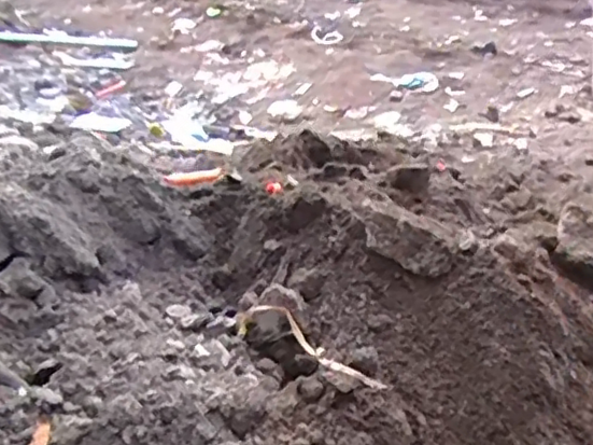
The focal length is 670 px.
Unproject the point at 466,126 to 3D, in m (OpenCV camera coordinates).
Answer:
(0.566, -0.318, 2.183)

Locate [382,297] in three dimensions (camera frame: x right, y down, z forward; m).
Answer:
(0.116, 0.101, 0.895)

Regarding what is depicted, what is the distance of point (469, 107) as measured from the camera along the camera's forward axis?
2.416m

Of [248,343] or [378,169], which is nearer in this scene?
[248,343]

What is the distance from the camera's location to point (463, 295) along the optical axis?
856 mm

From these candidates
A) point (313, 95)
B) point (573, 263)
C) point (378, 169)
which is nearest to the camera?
point (573, 263)

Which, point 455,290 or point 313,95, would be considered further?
point 313,95

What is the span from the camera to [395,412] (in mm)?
811

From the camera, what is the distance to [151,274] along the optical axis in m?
1.064

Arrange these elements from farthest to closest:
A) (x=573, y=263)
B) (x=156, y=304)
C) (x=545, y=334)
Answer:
(x=156, y=304) → (x=573, y=263) → (x=545, y=334)

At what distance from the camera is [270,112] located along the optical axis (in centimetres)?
278.5

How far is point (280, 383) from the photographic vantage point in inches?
35.48

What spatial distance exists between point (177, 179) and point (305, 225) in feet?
0.866

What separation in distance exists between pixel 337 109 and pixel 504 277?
6.116ft

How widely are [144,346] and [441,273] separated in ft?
1.321

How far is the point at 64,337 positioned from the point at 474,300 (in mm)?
535

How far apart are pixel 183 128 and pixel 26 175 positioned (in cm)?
154.8

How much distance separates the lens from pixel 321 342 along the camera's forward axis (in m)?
0.892

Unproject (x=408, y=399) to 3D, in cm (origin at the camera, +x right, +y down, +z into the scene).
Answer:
(13.9, 21.6, 82.2)

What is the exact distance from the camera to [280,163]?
3.996 feet

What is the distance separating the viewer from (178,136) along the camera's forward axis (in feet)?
8.235

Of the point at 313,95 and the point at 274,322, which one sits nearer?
the point at 274,322

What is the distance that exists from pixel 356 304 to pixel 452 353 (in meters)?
0.143
